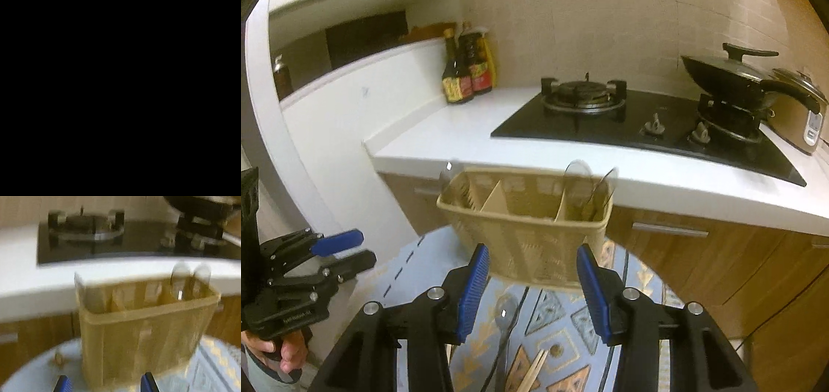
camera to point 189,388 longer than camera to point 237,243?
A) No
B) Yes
A
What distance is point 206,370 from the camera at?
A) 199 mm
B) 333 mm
B
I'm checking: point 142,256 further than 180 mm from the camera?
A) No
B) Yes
B
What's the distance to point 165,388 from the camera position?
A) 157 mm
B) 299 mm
B
